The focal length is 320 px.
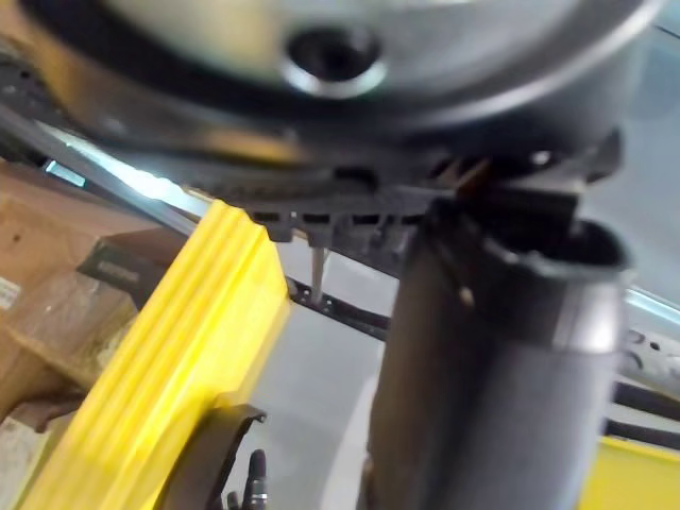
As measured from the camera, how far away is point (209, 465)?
320mm

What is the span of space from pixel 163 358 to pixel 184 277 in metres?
0.059

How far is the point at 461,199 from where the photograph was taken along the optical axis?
59mm

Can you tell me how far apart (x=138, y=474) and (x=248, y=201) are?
0.274 metres

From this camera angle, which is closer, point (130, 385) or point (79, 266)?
point (130, 385)

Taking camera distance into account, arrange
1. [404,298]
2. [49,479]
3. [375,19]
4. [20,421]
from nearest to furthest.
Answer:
[375,19]
[404,298]
[49,479]
[20,421]

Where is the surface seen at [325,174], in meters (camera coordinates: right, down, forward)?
(-0.005, -0.019, 0.060)

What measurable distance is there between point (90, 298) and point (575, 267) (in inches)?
19.17

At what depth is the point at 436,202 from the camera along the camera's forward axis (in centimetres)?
6.4

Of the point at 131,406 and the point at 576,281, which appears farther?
the point at 131,406

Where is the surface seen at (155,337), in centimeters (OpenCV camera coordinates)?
(-14.0, 4.5, 22.7)

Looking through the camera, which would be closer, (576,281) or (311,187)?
(576,281)

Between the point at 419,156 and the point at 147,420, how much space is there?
256 mm

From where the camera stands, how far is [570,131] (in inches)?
1.99

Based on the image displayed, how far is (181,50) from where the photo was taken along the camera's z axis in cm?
4.5

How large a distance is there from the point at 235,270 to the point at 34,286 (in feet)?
1.002

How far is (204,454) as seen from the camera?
329mm

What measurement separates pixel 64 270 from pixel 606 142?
0.519 meters

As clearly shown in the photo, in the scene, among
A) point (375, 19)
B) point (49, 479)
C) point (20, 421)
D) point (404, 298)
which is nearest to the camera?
point (375, 19)

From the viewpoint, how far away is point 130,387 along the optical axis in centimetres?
21.6

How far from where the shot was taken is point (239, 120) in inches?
1.95

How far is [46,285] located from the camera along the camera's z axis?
0.378 metres

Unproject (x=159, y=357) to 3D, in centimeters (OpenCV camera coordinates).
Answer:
(-13.6, 5.9, 22.7)
